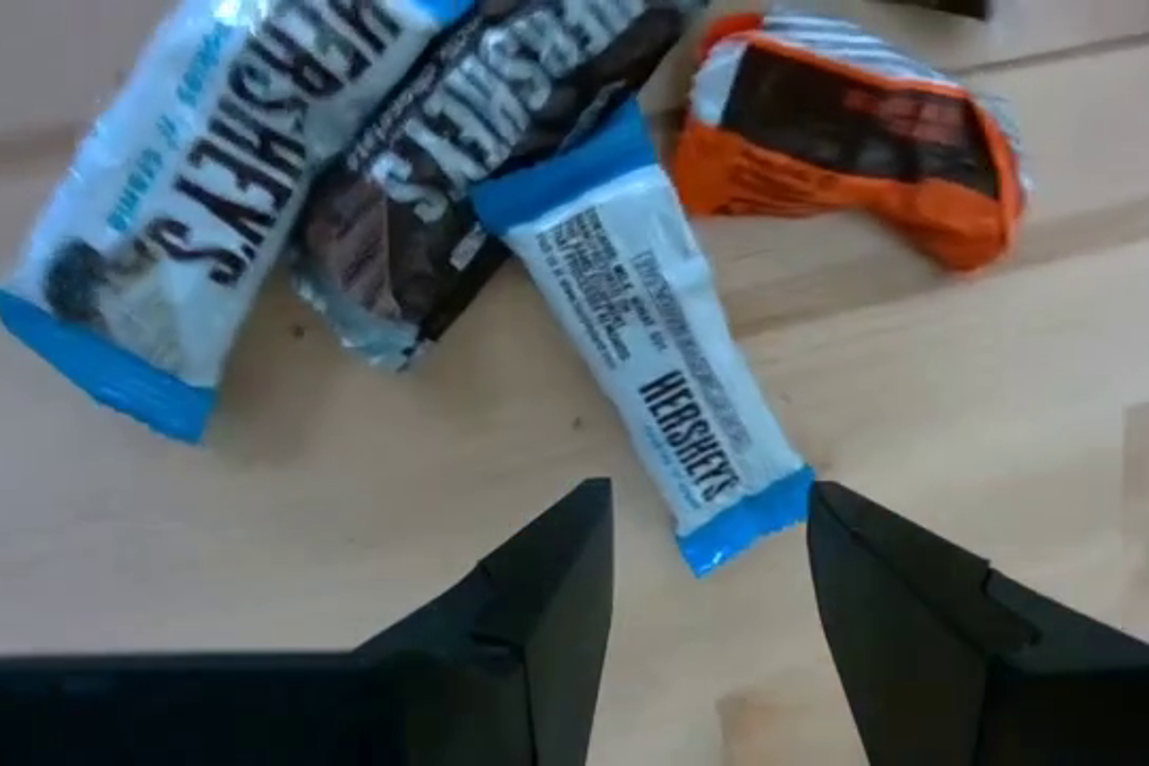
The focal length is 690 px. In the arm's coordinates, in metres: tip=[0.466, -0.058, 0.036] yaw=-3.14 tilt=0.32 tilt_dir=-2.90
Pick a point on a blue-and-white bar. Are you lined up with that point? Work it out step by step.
Blue-and-white bar: pixel (643, 381)
Going straight down, the gripper lands at: (659, 451)
Gap right in the image ≈ -0.003 m
Gap up in the image ≈ 0.015 m
Image right, in the arm's axes = (cos(yaw), sin(yaw)) = (cos(-3.14), sin(-3.14)) = (-1.000, -0.002)
Image up, in the arm's axes = (-sin(yaw), cos(yaw)) = (0.002, -1.000)
Move = gap right × image right + gap up × image up = -0.003 × (-1.000, -0.002) + 0.015 × (0.002, -1.000) = (0.003, -0.015) m
Goal = tip + move = (0.466, -0.058) + (0.003, -0.015) = (0.469, -0.073) m
Length of the move = √(0.003² + (-0.015)²) = 0.015 m
Lined up (within 0.02 m)? 0.015 < 0.02, so yes
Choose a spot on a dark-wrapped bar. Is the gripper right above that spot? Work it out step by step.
Dark-wrapped bar: pixel (475, 158)
Going straight down, the gripper lands at: (659, 451)
Gap right in the image ≈ -0.031 m
Gap up in the image ≈ 0.055 m
Image right, in the arm's axes = (cos(yaw), sin(yaw)) = (cos(-3.14), sin(-3.14)) = (-1.000, -0.002)
Image up, in the arm's axes = (-sin(yaw), cos(yaw)) = (0.002, -1.000)
Move = gap right × image right + gap up × image up = -0.031 × (-1.000, -0.002) + 0.055 × (0.002, -1.000) = (0.031, -0.055) m
Goal = tip + move = (0.466, -0.058) + (0.031, -0.055) = (0.497, -0.113) m
Length of the move = √(0.031² + (-0.055)²) = 0.063 m
Lined up (within 0.02 m)? 0.063 ≥ 0.02, so no
